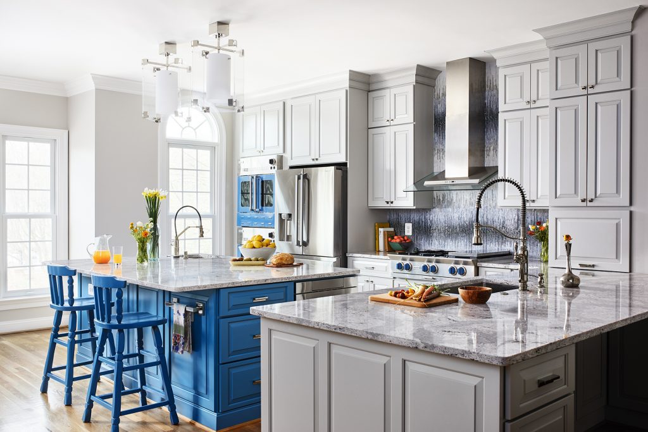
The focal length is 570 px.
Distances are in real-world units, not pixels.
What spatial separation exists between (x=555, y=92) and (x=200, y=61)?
3.15 meters

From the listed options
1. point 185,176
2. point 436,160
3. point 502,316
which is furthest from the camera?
point 185,176

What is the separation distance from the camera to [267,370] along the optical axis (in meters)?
2.46

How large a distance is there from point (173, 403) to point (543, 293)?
228 centimetres

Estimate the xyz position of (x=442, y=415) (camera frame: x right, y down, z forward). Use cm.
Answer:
(38, 64, 181)

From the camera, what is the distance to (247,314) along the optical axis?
11.6 feet

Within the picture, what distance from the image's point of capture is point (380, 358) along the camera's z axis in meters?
2.01

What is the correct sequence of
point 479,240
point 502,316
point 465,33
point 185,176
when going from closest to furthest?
point 502,316
point 479,240
point 465,33
point 185,176

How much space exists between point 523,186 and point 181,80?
9.94ft

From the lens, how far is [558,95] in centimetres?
431

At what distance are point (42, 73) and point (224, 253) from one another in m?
2.96

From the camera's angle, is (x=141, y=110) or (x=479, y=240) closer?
(x=479, y=240)

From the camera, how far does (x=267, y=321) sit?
2484 millimetres

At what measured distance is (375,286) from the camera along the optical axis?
5.57m

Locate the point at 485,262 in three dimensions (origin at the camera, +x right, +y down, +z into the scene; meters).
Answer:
(1.36, 0.39, 4.77)

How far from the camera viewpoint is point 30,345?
18.3ft

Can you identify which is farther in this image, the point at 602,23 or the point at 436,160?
the point at 436,160

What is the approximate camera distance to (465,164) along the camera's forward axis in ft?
17.2

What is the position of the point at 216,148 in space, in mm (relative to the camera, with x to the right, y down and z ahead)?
(-1391, -870, 7328)

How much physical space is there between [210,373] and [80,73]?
13.5 ft

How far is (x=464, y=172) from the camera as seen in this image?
5.23 metres

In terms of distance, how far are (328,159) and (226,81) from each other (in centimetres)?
206

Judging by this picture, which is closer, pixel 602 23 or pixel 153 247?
pixel 602 23
